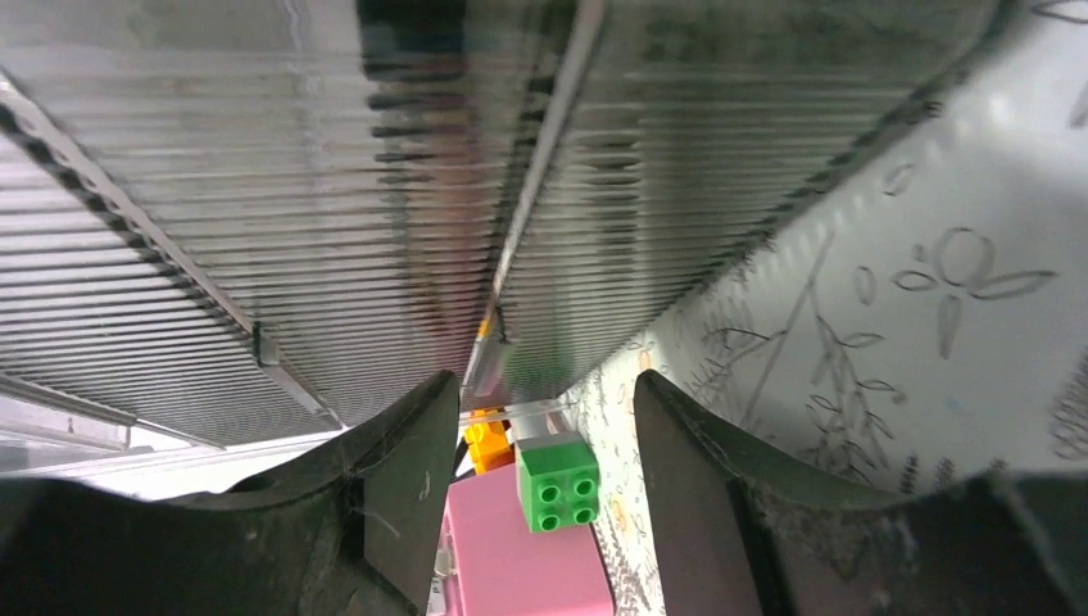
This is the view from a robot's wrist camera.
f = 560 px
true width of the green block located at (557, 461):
37 millimeters.
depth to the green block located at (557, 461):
251 millimeters.
